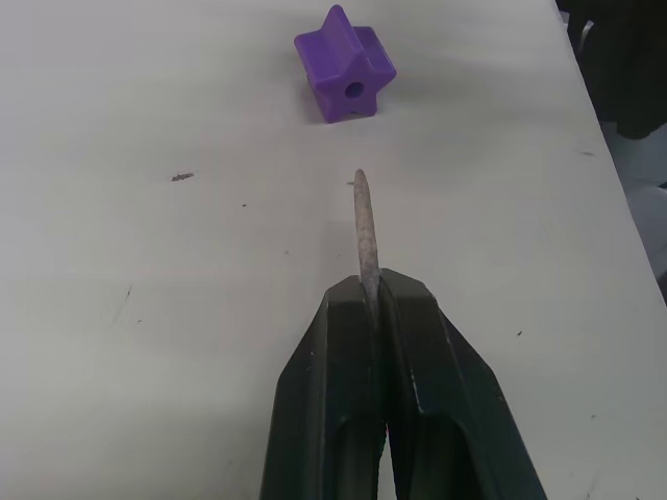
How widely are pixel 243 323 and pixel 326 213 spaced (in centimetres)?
4.5

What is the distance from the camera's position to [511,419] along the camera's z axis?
0.061 m

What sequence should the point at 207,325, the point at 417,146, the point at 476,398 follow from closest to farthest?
the point at 476,398 → the point at 207,325 → the point at 417,146

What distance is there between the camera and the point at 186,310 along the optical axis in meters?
0.113

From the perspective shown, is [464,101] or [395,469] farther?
[464,101]

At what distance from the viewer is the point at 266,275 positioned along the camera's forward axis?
12.0 cm

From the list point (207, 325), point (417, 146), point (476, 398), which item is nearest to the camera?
point (476, 398)

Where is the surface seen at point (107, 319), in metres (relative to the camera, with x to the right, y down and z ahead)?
(-0.062, 0.019, 0.112)

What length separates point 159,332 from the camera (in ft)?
0.361

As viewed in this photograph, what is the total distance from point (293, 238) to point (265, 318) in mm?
28

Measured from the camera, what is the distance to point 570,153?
0.161 meters

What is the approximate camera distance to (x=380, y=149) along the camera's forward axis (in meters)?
0.154

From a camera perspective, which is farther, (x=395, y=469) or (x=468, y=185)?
(x=468, y=185)

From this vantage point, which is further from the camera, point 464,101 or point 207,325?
point 464,101

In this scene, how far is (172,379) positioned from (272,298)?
33 millimetres

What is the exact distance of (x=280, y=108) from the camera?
6.45 inches

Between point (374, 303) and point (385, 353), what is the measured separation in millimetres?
14

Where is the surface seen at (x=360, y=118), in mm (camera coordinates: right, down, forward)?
(10, -52, 163)

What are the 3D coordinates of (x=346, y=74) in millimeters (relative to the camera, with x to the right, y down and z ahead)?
(4, -62, 145)

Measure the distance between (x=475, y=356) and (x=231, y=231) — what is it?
8.5cm

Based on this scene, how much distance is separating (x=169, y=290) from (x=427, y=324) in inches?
3.07

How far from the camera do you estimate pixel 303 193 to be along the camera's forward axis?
139mm

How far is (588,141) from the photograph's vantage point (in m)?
0.166
